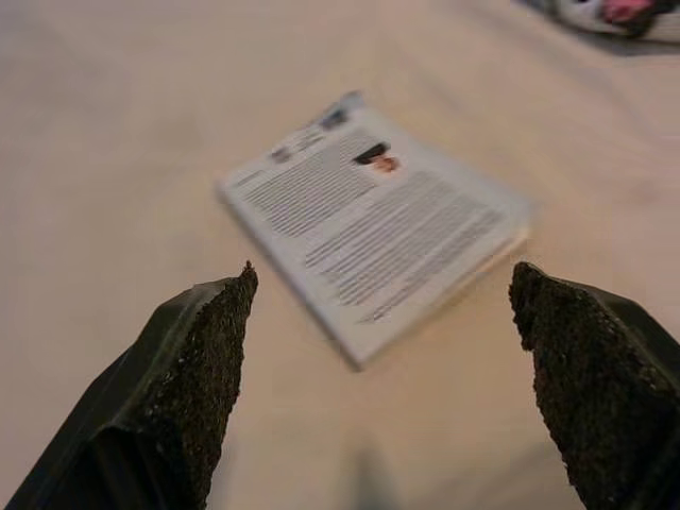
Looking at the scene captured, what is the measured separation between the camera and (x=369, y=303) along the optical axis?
256mm

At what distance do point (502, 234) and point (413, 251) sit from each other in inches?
2.29

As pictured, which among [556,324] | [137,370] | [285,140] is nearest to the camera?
[137,370]

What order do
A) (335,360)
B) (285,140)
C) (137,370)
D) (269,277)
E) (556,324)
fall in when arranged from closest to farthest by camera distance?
1. (137,370)
2. (556,324)
3. (335,360)
4. (269,277)
5. (285,140)

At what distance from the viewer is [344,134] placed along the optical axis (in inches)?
14.00

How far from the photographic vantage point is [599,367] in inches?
2.79

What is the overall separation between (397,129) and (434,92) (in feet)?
0.236

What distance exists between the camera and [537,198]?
30.0 centimetres

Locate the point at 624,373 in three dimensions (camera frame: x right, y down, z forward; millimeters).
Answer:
(44, 19, 65)

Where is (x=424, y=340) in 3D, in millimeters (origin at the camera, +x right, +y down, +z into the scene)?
(48, 51, 242)

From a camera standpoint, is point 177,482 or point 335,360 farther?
point 335,360

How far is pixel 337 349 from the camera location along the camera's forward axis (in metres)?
0.244

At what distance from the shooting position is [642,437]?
0.202 ft

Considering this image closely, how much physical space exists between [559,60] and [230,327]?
0.447 m

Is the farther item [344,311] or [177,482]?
[344,311]

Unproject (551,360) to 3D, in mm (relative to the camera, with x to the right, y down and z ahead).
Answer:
(44, 23, 87)

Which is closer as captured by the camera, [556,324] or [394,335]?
[556,324]

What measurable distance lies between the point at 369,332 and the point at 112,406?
7.59 inches

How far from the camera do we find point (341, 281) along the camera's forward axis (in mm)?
268

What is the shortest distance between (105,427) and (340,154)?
0.995ft

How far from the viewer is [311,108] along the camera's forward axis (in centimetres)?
39.6

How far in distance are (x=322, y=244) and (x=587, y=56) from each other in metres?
0.336

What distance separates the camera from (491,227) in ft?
0.911
